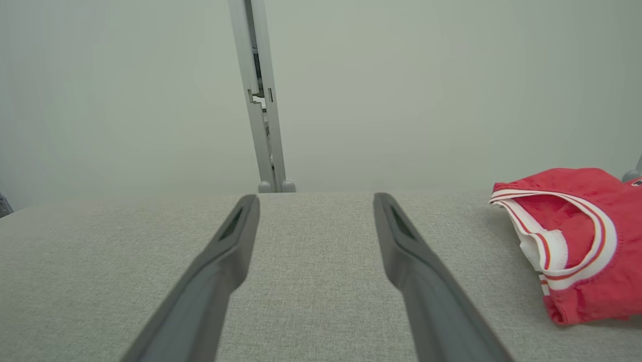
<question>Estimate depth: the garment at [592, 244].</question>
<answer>9.6 in</answer>
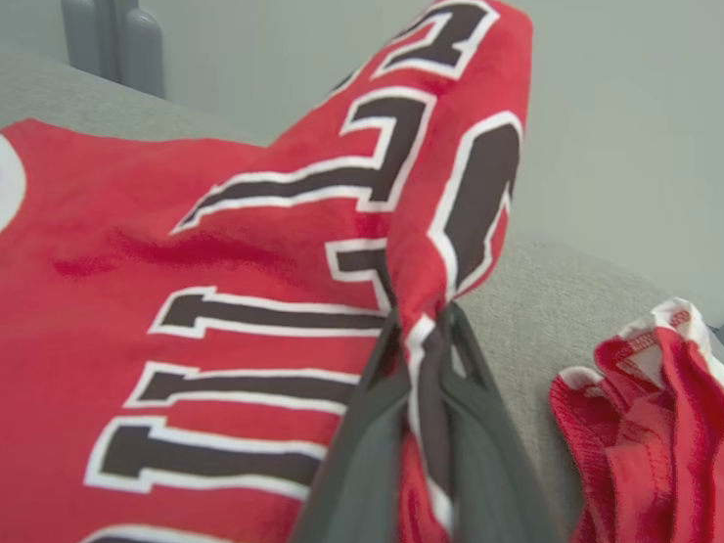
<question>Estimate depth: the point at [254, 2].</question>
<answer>20.5 in</answer>
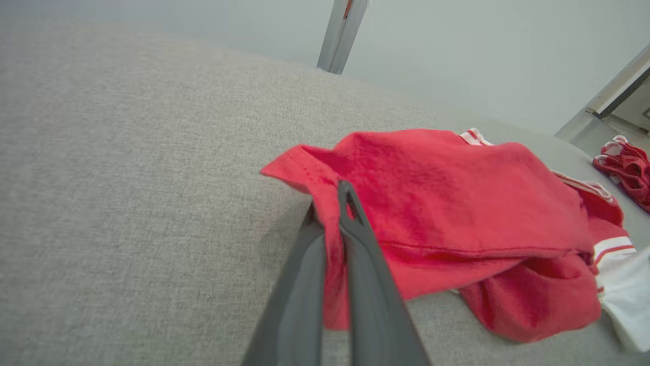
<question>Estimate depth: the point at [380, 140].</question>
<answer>5.1 in</answer>
